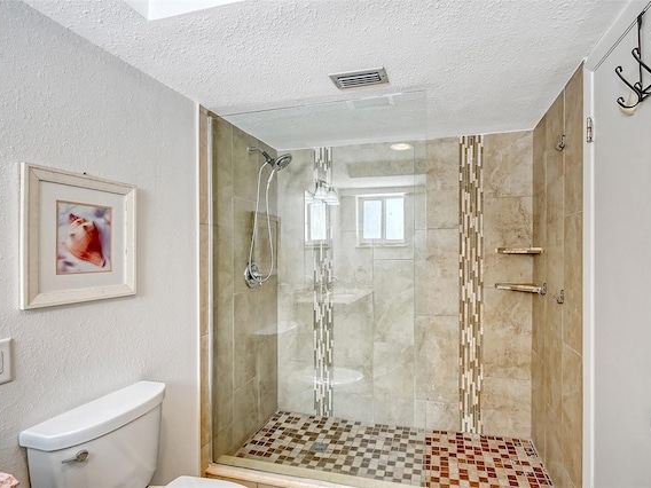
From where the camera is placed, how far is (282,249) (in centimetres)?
230

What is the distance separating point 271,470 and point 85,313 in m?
1.25

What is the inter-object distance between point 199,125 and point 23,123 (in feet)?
3.12

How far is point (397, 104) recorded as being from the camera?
1.96 m

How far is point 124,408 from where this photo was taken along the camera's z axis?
1438 millimetres

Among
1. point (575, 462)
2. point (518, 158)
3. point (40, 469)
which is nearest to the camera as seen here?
point (40, 469)

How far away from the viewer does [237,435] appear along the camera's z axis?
2.30m

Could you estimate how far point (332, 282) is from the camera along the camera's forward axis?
221 cm

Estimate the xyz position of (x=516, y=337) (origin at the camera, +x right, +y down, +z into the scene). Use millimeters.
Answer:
(1294, 633, 2614)

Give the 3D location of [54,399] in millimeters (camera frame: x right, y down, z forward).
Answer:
(-934, 536, 1382)

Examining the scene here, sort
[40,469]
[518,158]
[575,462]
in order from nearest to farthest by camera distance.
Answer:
[40,469] → [575,462] → [518,158]

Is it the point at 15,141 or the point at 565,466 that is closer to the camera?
the point at 15,141

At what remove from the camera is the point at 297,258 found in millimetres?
2264

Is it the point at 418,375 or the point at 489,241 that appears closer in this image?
the point at 418,375

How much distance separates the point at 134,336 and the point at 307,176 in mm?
1171

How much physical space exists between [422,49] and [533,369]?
83.1 inches

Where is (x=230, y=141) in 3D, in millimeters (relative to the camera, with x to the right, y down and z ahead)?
(-544, -593, 2285)

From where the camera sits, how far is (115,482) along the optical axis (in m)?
1.39

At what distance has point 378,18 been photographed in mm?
1370

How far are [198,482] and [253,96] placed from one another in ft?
5.97

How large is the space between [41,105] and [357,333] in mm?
1717

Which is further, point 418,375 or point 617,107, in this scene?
point 418,375

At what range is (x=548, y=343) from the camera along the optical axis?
2.17 m
